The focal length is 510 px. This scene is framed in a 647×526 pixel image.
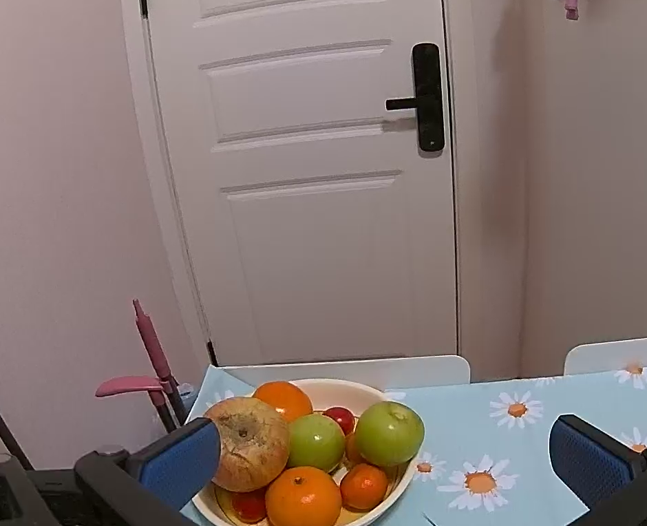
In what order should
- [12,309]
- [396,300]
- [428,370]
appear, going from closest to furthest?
[428,370] < [12,309] < [396,300]

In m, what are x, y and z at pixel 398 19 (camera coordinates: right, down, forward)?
(0.168, -0.601, 1.154)

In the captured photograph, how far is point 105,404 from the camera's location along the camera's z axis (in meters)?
1.068

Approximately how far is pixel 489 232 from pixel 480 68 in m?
0.441

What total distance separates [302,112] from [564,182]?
2.184 feet

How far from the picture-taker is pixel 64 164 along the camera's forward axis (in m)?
0.982

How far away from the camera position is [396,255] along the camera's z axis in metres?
1.392

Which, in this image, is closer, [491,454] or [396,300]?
[491,454]

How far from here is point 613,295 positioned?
744 millimetres

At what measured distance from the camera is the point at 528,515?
343 millimetres

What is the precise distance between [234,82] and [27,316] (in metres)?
0.764

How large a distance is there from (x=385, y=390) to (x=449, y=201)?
2.926 feet

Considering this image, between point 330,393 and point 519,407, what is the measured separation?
0.612 feet

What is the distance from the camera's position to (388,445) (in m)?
0.365

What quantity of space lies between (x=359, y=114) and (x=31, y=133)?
2.549ft

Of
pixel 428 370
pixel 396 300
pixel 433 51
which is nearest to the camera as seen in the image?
pixel 428 370

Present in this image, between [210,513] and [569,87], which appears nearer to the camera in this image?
[210,513]

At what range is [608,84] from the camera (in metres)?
0.674

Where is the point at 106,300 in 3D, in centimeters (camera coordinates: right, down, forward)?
(-50.8, 7.9, 112.1)

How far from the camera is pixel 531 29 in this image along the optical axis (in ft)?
3.413

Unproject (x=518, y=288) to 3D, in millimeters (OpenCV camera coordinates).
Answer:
(554, 69, 1391)

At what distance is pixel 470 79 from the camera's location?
1.185m

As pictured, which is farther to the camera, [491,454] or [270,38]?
[270,38]
